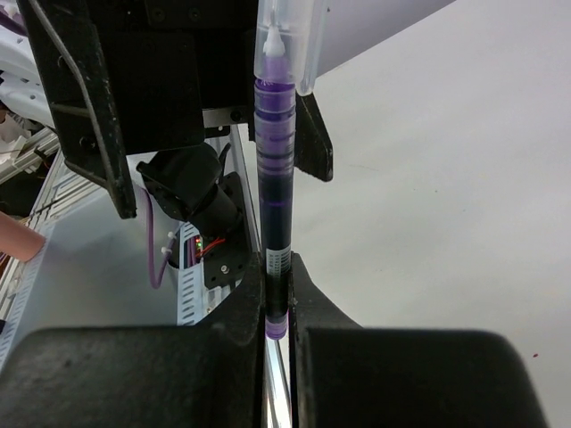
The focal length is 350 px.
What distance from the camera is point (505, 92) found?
42.7 cm

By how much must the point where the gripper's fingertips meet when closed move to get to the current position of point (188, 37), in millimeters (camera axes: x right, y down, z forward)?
(-39, -98, 1)

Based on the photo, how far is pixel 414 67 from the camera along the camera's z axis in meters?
0.536

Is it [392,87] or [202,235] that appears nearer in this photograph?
[202,235]

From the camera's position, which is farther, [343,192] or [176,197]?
[343,192]

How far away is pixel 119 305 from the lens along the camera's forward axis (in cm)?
51.3

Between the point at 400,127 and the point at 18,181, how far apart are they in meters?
1.293

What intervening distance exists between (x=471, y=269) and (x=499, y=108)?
0.220 meters

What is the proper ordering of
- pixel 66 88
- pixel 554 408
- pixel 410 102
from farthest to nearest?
pixel 410 102 > pixel 554 408 > pixel 66 88

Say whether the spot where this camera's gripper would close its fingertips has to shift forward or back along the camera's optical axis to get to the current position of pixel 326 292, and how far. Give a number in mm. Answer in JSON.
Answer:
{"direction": "forward", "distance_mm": 226}

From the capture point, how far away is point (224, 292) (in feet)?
1.427

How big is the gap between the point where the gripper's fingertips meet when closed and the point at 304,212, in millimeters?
312

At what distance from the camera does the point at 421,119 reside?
1.522 feet

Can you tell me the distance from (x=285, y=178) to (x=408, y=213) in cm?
31.9

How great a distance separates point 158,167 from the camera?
0.389 m

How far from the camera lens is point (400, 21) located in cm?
64.8

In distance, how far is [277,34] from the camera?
8.2cm

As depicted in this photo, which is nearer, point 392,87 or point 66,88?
point 66,88

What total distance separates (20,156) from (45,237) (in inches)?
22.53

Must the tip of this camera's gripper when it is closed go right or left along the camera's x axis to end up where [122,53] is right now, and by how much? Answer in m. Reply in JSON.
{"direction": "left", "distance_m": 0.064}

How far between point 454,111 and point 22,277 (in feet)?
2.696

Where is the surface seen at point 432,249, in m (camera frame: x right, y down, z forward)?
(0.150, 0.035, 0.351)

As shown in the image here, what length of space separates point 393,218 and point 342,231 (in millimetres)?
60

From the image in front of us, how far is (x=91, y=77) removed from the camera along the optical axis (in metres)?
0.097

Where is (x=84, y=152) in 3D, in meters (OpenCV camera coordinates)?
(-0.077, -0.024, 0.134)

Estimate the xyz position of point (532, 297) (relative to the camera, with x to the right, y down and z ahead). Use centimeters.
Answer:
(20.7, 6.9, 28.8)

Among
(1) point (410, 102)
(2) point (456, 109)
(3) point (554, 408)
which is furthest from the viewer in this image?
(1) point (410, 102)
